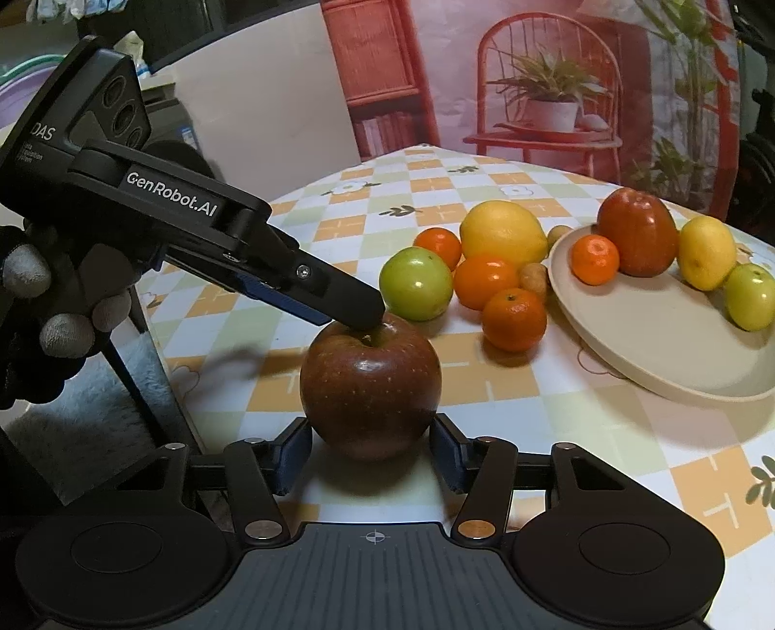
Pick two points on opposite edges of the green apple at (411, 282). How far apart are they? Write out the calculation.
Physical size ~ 4.6 cm
Edge pixels: (382, 269), (450, 299)
Size in pixels = sqrt((450 - 382)**2 + (299 - 269)**2) = 74 px
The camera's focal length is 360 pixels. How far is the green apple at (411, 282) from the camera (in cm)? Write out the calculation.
Depth = focal length * physical size / size in pixels = 360 * 4.6 / 74 = 22.4 cm
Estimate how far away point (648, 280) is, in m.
0.207
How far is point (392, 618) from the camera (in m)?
0.039
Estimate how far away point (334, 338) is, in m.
0.142
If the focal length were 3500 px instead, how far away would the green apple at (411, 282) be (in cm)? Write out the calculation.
Depth = focal length * physical size / size in pixels = 3500 * 4.6 / 74 = 217.6 cm
